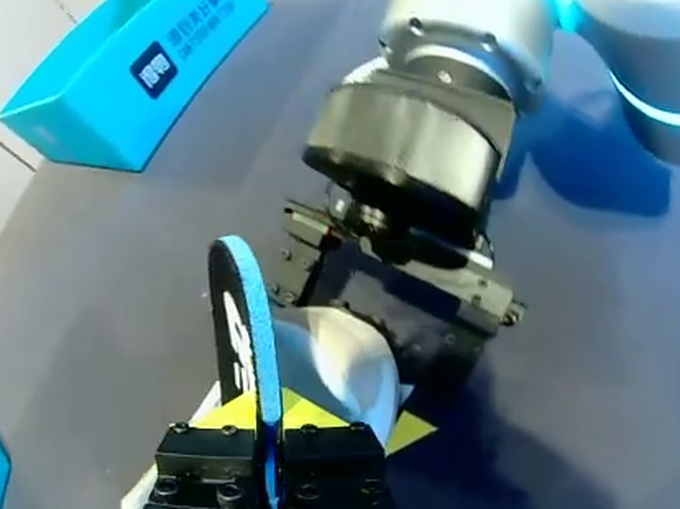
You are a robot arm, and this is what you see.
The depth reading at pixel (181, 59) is 34.8 centimetres.
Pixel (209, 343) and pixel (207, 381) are 3.0 centimetres apart.
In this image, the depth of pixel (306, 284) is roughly 18.6 centimetres.
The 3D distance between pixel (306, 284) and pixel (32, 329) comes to 36.7 centimetres.
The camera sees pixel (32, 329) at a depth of 28.7 centimetres.
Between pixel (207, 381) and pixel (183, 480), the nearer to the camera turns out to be pixel (183, 480).
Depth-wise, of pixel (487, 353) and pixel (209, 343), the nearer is pixel (487, 353).
